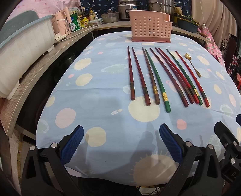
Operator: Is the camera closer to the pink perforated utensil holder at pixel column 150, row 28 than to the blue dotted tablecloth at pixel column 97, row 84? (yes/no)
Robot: no
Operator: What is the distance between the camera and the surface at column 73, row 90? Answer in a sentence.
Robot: The surface at column 73, row 90 lies at roughly 20.1 centimetres from the camera.
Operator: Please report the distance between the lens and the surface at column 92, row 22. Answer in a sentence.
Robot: The range from the camera to the surface at column 92, row 22 is 59.7 centimetres.
